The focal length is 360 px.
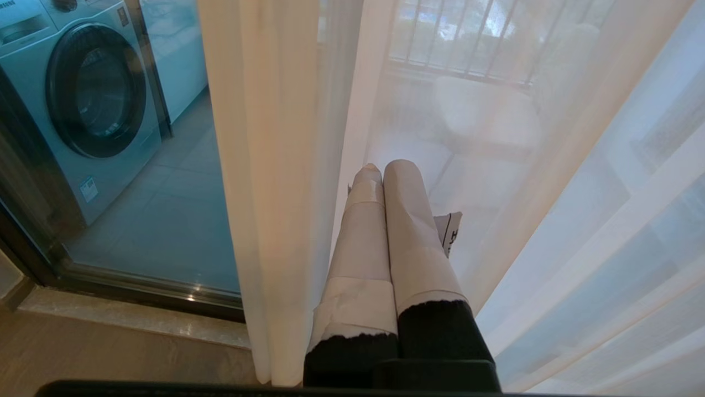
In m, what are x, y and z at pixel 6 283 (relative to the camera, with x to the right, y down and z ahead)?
(-1.069, 0.262, 1.102)

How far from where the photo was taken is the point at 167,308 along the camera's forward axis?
1153 millimetres

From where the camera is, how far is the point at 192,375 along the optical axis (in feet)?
3.396

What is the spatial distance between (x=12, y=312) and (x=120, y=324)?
13.32 inches

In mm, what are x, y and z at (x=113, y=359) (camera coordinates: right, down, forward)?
(-705, 473, 1044)

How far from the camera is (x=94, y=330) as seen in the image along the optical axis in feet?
3.591

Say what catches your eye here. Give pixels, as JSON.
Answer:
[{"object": "small sticker", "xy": [89, 189]}, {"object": "washing machine", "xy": [81, 98]}, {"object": "tag", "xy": [451, 234]}]

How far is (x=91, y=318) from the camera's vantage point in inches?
43.97

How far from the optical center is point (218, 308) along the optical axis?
1124mm

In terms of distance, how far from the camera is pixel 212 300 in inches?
44.06

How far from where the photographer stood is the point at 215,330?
1.131 meters

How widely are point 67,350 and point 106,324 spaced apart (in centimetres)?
11.0

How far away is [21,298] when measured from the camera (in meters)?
1.139

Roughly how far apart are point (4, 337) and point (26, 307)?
9.9 cm
